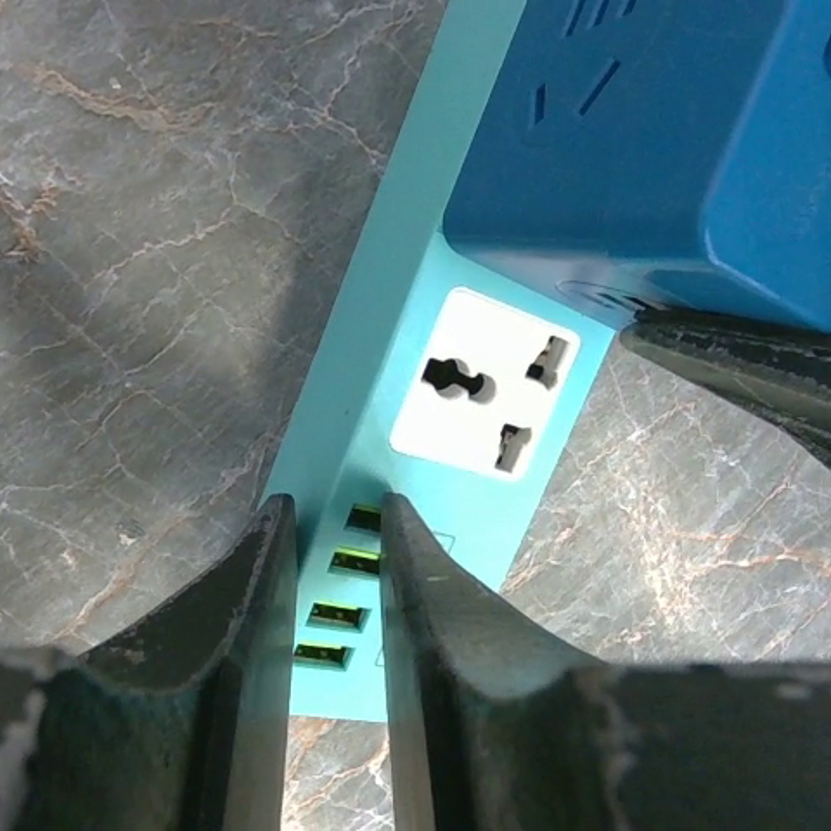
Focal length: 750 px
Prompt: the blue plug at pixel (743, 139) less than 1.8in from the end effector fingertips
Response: no

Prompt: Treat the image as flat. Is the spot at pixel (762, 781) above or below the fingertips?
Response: below

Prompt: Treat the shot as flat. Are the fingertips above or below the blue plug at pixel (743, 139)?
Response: below

